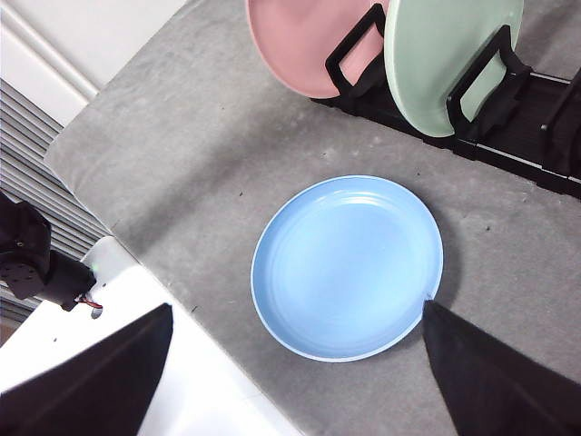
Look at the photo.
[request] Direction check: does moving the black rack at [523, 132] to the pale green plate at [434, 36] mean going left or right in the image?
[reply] Left
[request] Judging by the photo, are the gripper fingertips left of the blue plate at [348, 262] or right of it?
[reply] Left
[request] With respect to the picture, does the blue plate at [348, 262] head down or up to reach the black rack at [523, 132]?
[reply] Up
